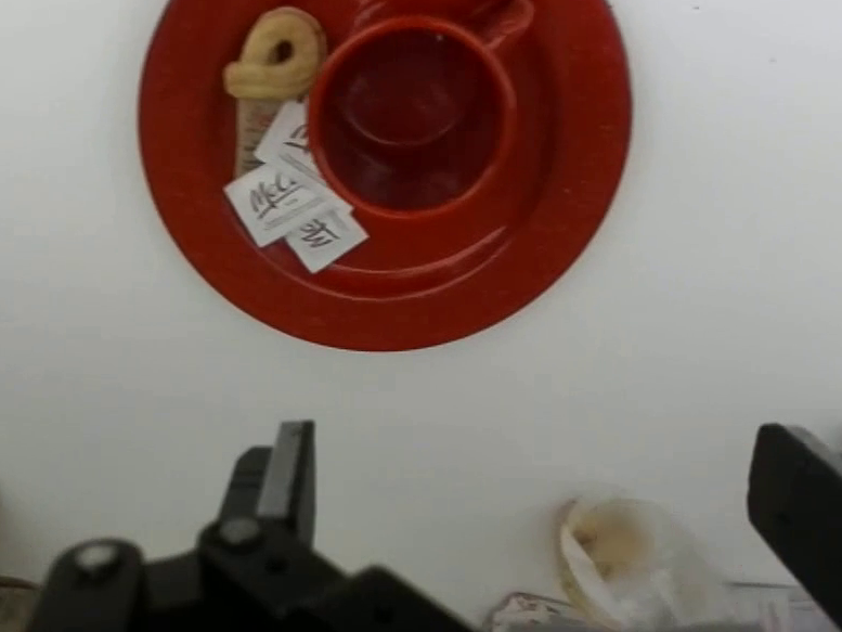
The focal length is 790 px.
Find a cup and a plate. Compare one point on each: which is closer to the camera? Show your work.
Cup: at (410, 121), depth ≈ 42.7 cm
Plate: at (378, 327), depth ≈ 50.3 cm
Compare the depths: 42.7 < 50.3
Closer: cup
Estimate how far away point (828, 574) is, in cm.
13.3
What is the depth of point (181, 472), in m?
0.603
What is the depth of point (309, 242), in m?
0.467
